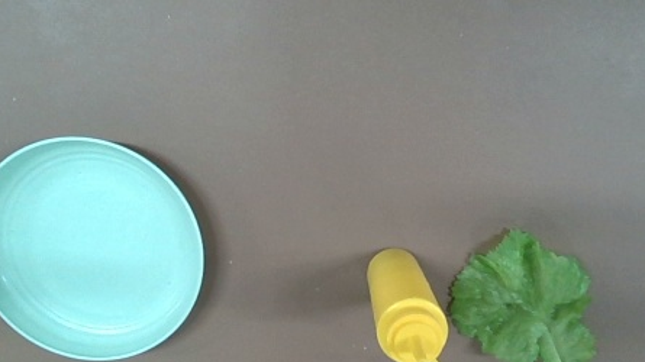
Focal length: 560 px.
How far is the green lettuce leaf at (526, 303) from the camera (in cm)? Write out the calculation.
Physical size ≈ 14.2 cm
Edge pixels: (464, 268), (593, 341)
Apparent size = √((593 − 464)² + (341 − 268)²) = 148 px
Distance = focal length × physical size ÷ apparent size = 560 × 14.2 ÷ 148 = 53.7 cm
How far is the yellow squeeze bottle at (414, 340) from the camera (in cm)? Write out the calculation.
Physical size ≈ 4.4 cm
Edge pixels: (386, 354), (446, 326)
Apparent size = √((446 − 386)² + (354 − 326)²) = 66 px
Distance = focal length × physical size ÷ apparent size = 560 × 4.4 ÷ 66 = 37.3 cm
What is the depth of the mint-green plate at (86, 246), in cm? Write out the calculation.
Physical size ≈ 19.8 cm
Edge pixels: (1, 163), (171, 333)
Apparent size = √((171 − 1)² + (333 − 163)²) = 240 px
Distance = focal length × physical size ÷ apparent size = 560 × 19.8 ÷ 240 = 46.2 cm
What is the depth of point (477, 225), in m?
0.50
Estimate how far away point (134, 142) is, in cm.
47.4
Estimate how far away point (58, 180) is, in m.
0.47
